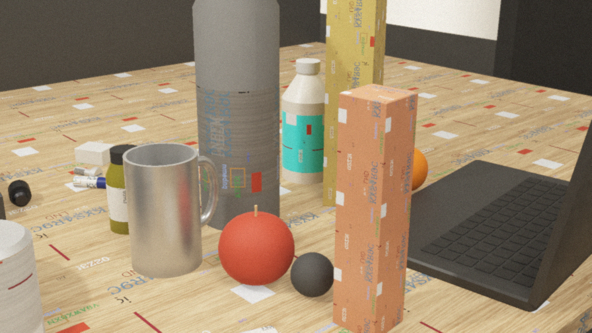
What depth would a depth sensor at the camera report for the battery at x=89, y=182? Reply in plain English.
85.8 centimetres, roughly.
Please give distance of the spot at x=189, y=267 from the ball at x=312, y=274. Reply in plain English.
13.0 centimetres
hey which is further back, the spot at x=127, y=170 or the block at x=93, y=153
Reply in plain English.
The block at x=93, y=153 is the farther one.
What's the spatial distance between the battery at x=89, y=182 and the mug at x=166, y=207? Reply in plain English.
Approximately 26.4 centimetres.
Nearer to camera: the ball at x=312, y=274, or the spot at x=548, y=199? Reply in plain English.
The ball at x=312, y=274 is nearer the lens.
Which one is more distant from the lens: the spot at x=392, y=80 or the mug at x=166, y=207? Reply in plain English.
The more distant is the spot at x=392, y=80.
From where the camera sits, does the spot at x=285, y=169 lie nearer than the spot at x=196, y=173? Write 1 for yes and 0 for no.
0
